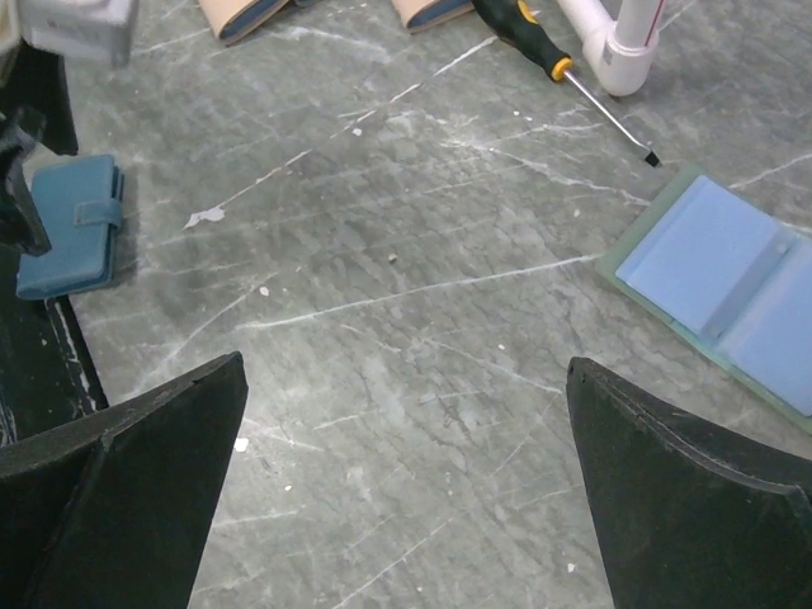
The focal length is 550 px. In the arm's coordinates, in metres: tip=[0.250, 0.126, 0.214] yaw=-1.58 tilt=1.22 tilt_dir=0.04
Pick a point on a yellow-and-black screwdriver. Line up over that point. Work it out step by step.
Yellow-and-black screwdriver: at (542, 56)
Spot straight below the gripper: (462, 443)
Gap right in the picture ≈ 0.067 m
Gap up in the picture ≈ 0.276 m
Picture right, in the arm's axes = (cos(yaw), sin(yaw)) = (cos(-1.58), sin(-1.58)) = (-0.009, -1.000)
Picture up, in the arm's axes = (-sin(yaw), cos(yaw)) = (1.000, -0.009)
Move = gap right * picture right + gap up * picture up = 0.067 * (-0.009, -1.000) + 0.276 * (1.000, -0.009) = (0.275, -0.069) m
Goal = tip + move = (0.250, 0.126) + (0.275, -0.069) = (0.525, 0.057) m
Distance to move = sqrt(0.275^2 + (-0.069)^2) = 0.284 m
Lined up already (within 0.02 m)? 0.284 >= 0.02, so no
